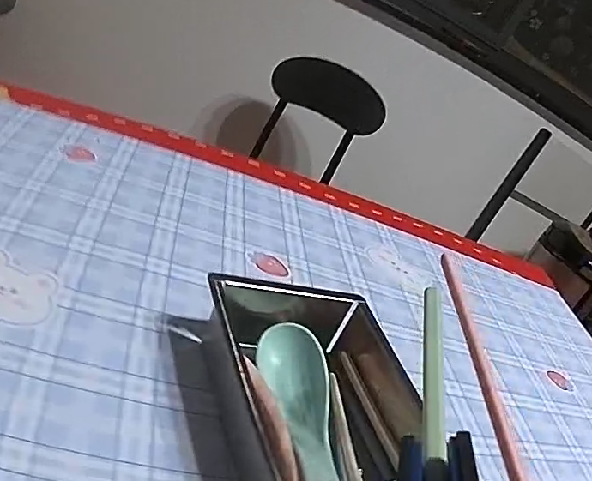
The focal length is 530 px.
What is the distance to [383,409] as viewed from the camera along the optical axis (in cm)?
26.0

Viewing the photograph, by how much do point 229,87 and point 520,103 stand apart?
74.1 centimetres

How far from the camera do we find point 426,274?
1.547ft

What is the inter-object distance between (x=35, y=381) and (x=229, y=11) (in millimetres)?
1049

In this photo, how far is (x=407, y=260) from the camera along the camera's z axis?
0.481 metres

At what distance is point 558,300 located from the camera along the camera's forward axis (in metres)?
0.574

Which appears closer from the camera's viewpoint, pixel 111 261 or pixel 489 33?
pixel 111 261

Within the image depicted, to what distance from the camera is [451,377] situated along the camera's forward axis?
13.63 inches

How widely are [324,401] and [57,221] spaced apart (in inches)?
7.96

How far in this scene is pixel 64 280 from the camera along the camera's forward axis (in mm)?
275

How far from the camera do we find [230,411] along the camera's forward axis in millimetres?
231

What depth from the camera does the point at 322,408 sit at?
24.9 cm

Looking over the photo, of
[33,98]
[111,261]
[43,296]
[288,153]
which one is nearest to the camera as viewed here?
[43,296]

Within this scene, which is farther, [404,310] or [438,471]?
[404,310]

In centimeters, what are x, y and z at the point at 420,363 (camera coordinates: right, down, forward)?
(8.4, 8.4, 34.5)

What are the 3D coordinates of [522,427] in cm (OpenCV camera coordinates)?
(15.5, 13.0, 32.6)

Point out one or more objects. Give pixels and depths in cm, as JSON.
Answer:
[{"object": "green chopstick", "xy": [433, 365], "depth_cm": 14.0}]

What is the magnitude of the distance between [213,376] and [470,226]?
4.374ft
